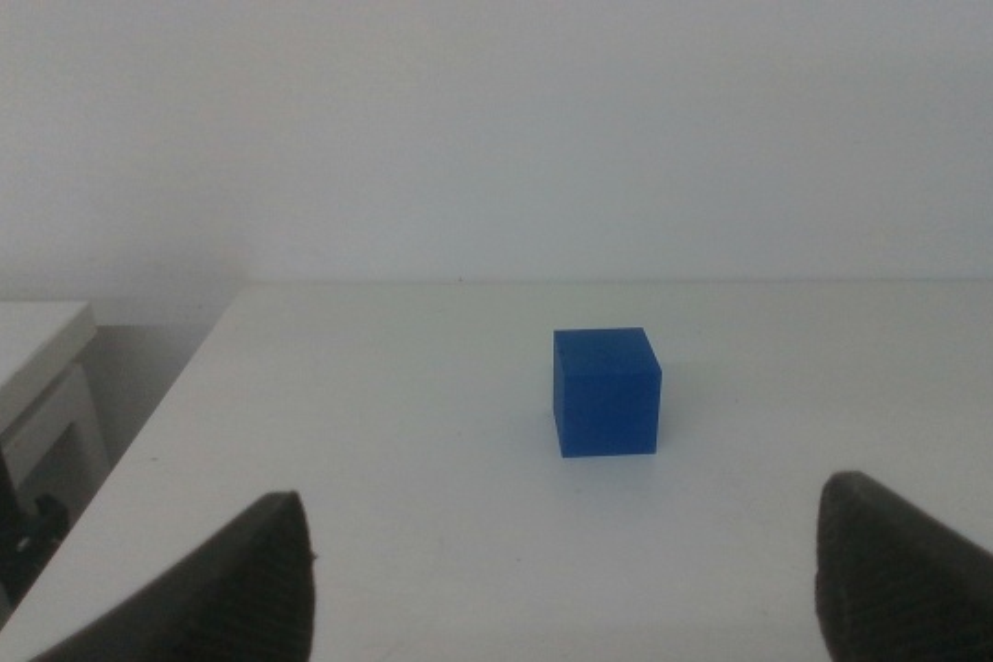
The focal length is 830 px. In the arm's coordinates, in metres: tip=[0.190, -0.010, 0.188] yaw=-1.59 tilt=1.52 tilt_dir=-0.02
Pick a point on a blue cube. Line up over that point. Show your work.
Blue cube: pixel (607, 390)
Where the gripper would land: below the image
Offset right in the image ≈ 0.029 m
Offset up in the image ≈ 0.269 m
Image right, in the arm's axes = (cos(yaw), sin(yaw)) = (cos(-1.59), sin(-1.59)) = (-0.019, -1.000)
Image up, in the arm's axes = (-sin(yaw), cos(yaw)) = (1.000, -0.019)
Move = offset right × image right + offset up × image up = 0.029 × (-0.019, -1.000) + 0.269 × (1.000, -0.019) = (0.268, -0.034) m
Target = tip + move = (0.190, -0.010) + (0.268, -0.034) = (0.458, -0.044) m
Distance to move = √(0.268² + (-0.034)²) = 0.270 m
Lined up before the move (within 0.02 m)? 0.270 ≥ 0.02, so no
